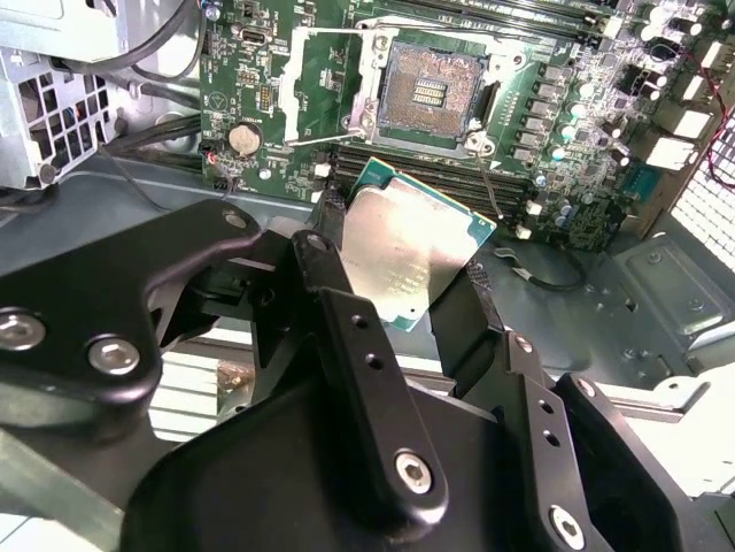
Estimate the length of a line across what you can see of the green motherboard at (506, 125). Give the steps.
Actual size: about 31.0 cm
Edges: (202, 125), (708, 125)
Apparent size = 708 - 202 = 506 px
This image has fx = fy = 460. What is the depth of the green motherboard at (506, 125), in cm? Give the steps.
Depth = focal length * actual size / apparent size = 460 * 31.0 / 506 = 28.2 cm
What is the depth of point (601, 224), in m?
0.335
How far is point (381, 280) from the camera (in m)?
0.155
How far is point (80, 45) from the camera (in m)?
0.198
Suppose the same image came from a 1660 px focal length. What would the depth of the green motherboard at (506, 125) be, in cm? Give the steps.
Depth = focal length * actual size / apparent size = 1660 * 31.0 / 506 = 101.7 cm
